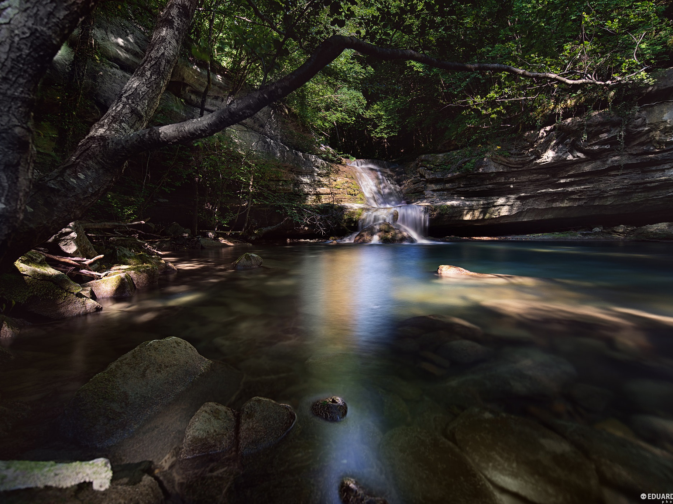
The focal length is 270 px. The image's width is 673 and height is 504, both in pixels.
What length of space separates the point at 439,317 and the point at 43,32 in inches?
152

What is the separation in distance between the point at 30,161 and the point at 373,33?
3636 millimetres

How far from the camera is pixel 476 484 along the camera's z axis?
122 cm

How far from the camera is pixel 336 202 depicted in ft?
48.3

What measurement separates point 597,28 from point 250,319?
47.5ft

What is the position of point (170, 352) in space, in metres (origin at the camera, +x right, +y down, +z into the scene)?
(-1.23, 0.75, 2.03)

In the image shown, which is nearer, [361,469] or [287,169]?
[361,469]

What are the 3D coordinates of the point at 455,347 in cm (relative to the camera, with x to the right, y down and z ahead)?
(110, 88, 252)

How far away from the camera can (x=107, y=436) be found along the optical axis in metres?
1.48

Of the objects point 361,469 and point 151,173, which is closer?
point 361,469

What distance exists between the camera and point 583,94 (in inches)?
418

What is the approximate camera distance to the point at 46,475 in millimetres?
1007

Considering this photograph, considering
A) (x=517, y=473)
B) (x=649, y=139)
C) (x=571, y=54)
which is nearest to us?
(x=517, y=473)

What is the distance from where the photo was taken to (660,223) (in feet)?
40.0

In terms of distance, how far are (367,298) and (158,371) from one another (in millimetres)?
3135

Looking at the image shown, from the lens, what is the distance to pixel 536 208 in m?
12.9

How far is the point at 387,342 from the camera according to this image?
276cm

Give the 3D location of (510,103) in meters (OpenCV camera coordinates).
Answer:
(8.14, -6.96, 12.69)

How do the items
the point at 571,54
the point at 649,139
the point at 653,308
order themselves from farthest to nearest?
1. the point at 649,139
2. the point at 571,54
3. the point at 653,308

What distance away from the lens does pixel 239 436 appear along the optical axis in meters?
1.45

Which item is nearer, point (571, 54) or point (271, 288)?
point (271, 288)

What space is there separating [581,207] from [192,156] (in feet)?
52.9

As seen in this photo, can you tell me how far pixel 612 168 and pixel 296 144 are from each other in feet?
45.4
